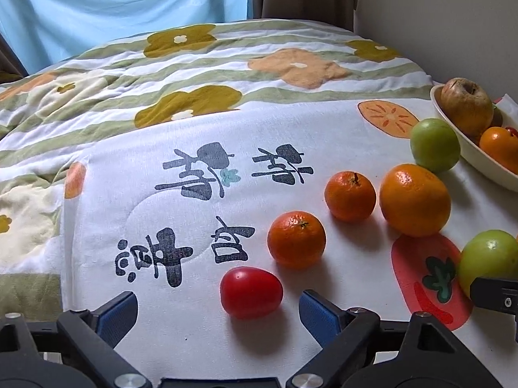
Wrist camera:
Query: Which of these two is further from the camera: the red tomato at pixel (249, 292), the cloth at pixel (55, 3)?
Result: cloth
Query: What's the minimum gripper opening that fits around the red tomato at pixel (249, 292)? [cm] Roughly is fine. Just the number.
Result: 4
